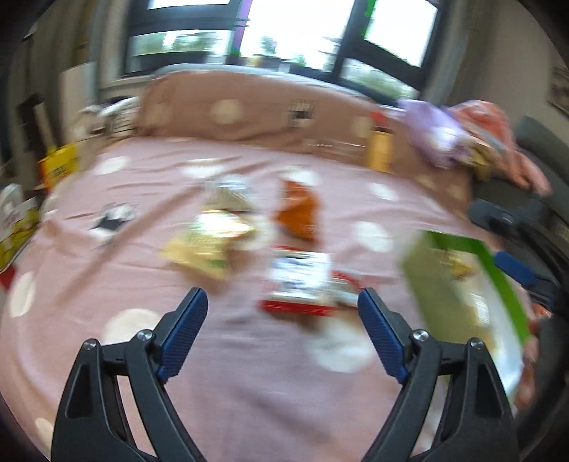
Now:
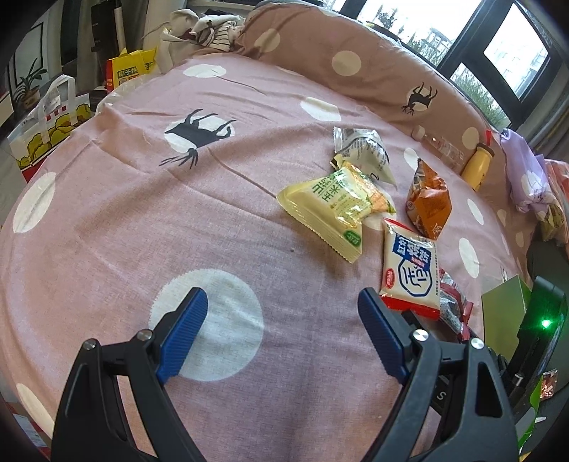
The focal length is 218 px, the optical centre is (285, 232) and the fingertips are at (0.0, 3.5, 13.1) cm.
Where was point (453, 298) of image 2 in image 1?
[341, 279]
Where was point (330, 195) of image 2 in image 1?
[191, 239]
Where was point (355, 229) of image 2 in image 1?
[217, 257]
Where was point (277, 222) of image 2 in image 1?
[168, 269]
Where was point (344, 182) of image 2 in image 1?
[199, 227]
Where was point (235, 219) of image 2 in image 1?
[141, 275]
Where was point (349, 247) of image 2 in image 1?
[219, 271]
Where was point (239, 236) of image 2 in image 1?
[145, 285]
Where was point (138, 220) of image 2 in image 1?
[86, 290]
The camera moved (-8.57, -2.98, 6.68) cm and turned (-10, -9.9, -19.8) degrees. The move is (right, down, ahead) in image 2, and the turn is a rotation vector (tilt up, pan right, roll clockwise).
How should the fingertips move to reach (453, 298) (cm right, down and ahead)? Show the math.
In image 1: (341, 279)
Lens distortion: too large to triangulate
Estimated depth ~ 16.6 cm
Right of the camera ~ 17.3 cm
Down from the camera ~ 6.8 cm
Offset = (right, down, depth) - fingertips = (17.3, 6.8, 16.6) - (0.0, 3.5, 13.1) = (17.3, 3.3, 3.5) cm
Would closing now pinch that exact spot? no
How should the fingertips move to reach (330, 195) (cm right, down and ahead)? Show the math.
In image 1: (191, 239)
Lens distortion: too large to triangulate
Estimated depth ~ 16.3 cm
Right of the camera = (x - centre x) * depth / focal length = (330 - 285) * 16.3 / 218 = 3.4 cm
Down from the camera = (y - centre y) * depth / focal length = (195 - 232) * 16.3 / 218 = -2.8 cm
Offset = (right, down, depth) - fingertips = (3.4, -2.8, 16.3) - (0.0, 3.5, 13.1) = (3.4, -6.3, 3.2) cm
Would closing now pinch that exact spot? no
